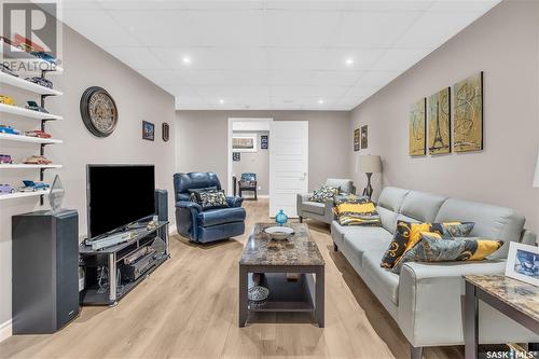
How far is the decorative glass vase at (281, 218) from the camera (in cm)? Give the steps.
Endpoints: (281, 209), (281, 225)
Physical size: about 18.4 cm
Apparent size = 225 - 209 = 16 px
Focal length: about 270 px
Distance = focal length * physical size / apparent size = 270 * 18.4 / 16 = 310.5 cm
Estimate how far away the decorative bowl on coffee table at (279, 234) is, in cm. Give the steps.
Endpoints: (264, 231), (294, 233)
Physical size: about 28.9 cm
Apparent size = sqrt((294 - 264)^2 + (233 - 231)^2) = 30 px
Distance = focal length * physical size / apparent size = 270 * 28.9 / 30 = 260.1 cm
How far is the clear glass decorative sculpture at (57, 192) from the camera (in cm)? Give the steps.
Endpoints: (59, 176), (51, 208)
Physical size: about 25.4 cm
Apparent size = sqrt((59 - 51)^2 + (208 - 176)^2) = 33 px
Distance = focal length * physical size / apparent size = 270 * 25.4 / 33 = 207.8 cm
